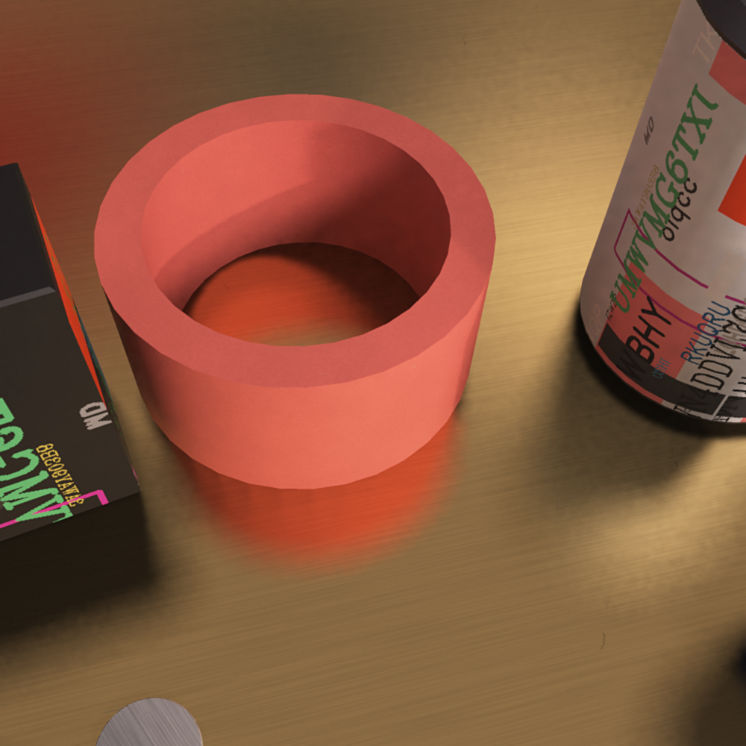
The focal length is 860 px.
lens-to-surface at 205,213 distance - 245 millimetres
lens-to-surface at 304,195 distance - 256 millimetres
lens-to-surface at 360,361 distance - 189 millimetres
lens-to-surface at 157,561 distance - 212 millimetres
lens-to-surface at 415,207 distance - 238 millimetres
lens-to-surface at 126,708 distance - 191 millimetres
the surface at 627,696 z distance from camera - 197 millimetres
